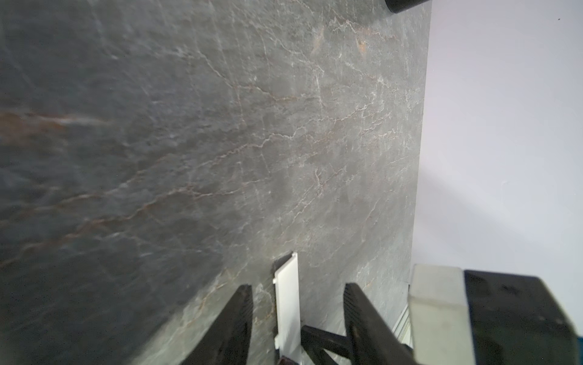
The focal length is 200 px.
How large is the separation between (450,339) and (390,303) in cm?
34.7

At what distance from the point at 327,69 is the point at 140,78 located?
131mm

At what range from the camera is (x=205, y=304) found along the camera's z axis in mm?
103

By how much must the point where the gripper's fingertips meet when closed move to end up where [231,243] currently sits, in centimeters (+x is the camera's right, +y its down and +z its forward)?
(-3.4, -1.8, 1.7)

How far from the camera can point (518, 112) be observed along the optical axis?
37.9 cm

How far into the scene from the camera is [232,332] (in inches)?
2.66

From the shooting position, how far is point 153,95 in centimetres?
8.1

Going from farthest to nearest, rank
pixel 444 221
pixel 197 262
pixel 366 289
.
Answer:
pixel 444 221
pixel 366 289
pixel 197 262

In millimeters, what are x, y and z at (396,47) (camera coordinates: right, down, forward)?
(140, -169, 280)

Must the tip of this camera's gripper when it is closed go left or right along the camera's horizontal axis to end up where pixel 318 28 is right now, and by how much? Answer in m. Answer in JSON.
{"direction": "right", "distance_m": 0.018}

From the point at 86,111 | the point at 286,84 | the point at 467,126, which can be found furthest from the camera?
the point at 467,126

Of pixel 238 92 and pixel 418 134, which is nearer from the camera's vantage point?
pixel 238 92

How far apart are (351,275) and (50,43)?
0.258 m

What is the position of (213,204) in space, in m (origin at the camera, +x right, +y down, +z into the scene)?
(-0.040, 0.012, 0.102)

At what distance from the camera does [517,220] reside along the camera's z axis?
15.61 inches

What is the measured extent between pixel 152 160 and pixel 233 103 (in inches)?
1.82

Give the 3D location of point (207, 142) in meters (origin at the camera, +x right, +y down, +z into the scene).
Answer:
(-0.041, -0.017, 0.098)

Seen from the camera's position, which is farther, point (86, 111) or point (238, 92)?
point (238, 92)

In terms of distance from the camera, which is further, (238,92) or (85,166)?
(238,92)

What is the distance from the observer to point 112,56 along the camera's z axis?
71 millimetres

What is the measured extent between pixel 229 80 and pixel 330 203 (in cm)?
12.3

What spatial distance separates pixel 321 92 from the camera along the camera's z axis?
16.2 cm

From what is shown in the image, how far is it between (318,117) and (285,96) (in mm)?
38

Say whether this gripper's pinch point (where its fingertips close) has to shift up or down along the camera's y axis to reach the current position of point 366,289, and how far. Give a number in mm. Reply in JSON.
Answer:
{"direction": "down", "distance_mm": 83}

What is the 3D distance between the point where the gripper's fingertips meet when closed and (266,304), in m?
0.051

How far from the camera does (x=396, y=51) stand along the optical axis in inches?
11.07

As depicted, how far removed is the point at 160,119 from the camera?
0.272 feet
